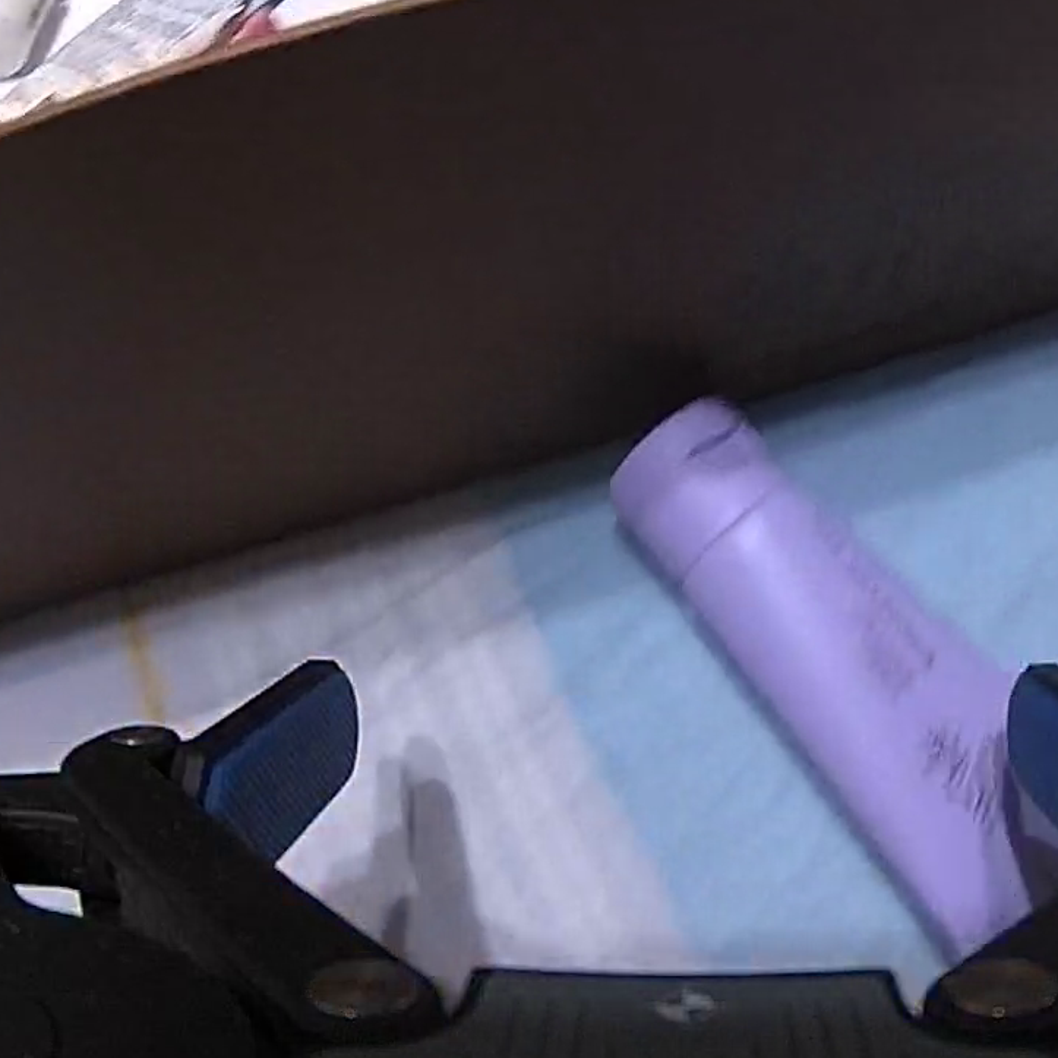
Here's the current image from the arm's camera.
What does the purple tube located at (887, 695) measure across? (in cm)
3.0

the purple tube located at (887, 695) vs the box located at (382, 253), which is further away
purple tube

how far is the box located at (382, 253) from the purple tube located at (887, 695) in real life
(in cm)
10.3

